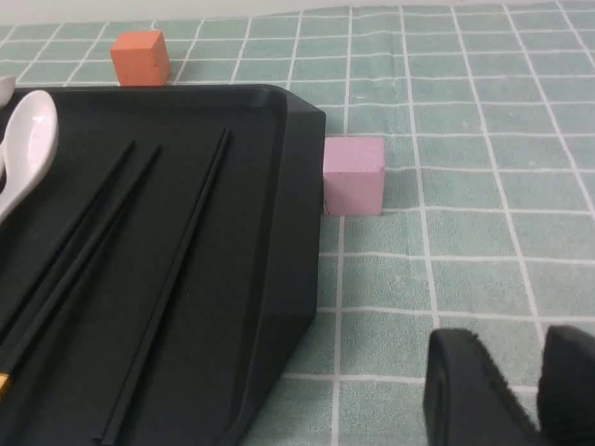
Input: Please estimate how far pixel <395, 386> lies from pixel <335, 227>. Use cm. No need to be exact.
Output: 11 cm
Input: Between pixel <411, 20> and pixel <75, 221>, what's the distance in cm? No need to be exact.
Output: 38 cm
Input: I want to know how far pixel <411, 20> is from the camera. Use cm. No need to be exact.
Output: 56 cm
Input: Can you tell how far pixel <395, 386> is from the camera in cm? No need to be exact.
Output: 28 cm
Input: Check whether the distance from the camera to pixel <100, 339> is below 20 cm.
Output: no
